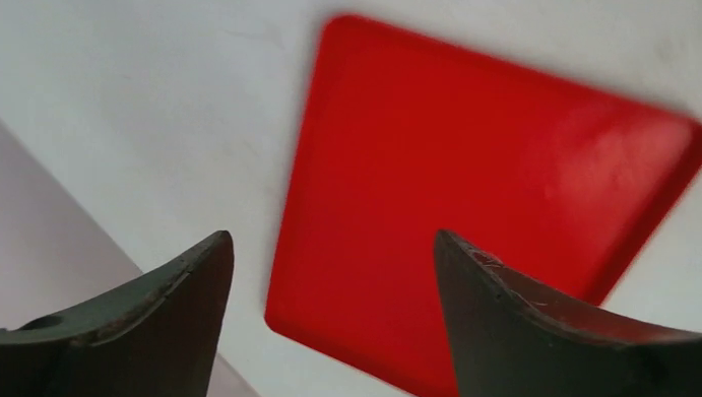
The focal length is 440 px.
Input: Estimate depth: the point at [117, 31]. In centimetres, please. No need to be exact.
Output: Approx. 29 cm.
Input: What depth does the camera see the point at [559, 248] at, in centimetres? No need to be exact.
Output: Approx. 26 cm.
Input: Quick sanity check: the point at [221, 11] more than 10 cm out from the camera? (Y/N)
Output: Y.
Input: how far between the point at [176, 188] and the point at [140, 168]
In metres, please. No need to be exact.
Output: Approx. 0.03 m.
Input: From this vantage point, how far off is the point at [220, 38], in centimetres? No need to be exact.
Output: Approx. 27 cm.
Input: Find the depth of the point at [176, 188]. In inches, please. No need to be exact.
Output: Approx. 13 in.
